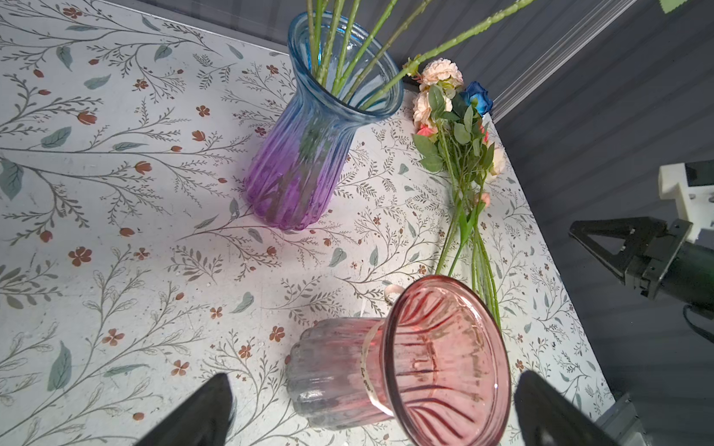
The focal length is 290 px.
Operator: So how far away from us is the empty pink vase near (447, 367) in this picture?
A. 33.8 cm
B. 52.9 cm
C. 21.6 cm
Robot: C.
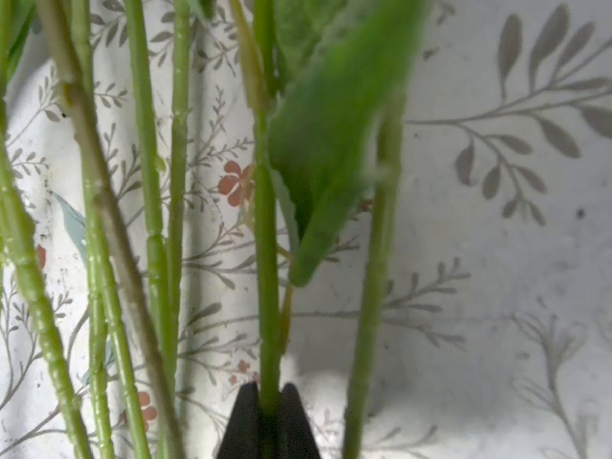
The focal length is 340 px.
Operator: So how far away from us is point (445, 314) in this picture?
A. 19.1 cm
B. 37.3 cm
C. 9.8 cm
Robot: C.
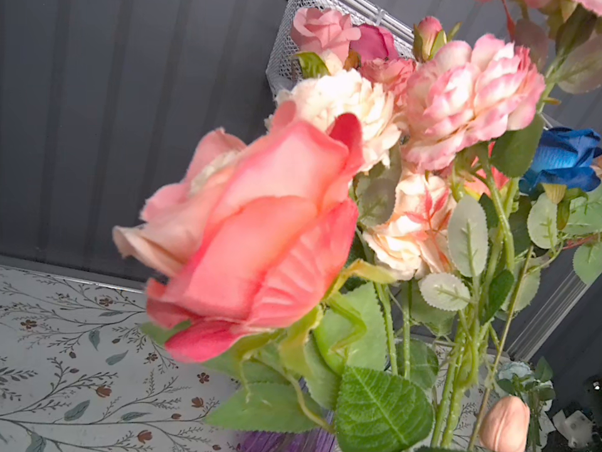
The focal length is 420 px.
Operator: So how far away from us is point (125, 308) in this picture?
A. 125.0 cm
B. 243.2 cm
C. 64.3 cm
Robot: C.
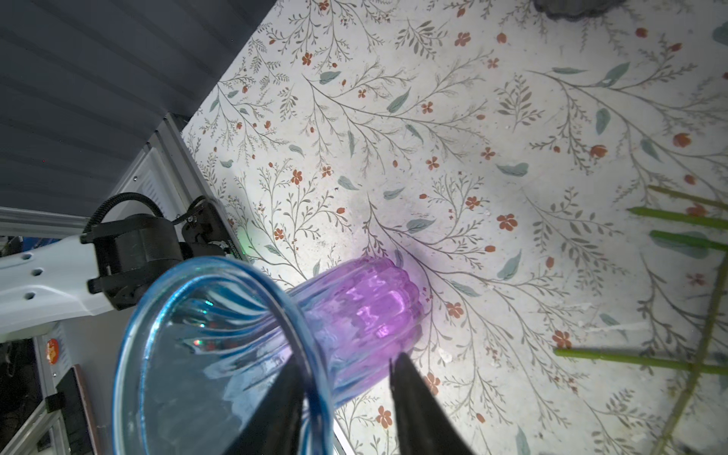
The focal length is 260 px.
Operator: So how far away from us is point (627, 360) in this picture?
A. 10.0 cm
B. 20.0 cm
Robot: B.
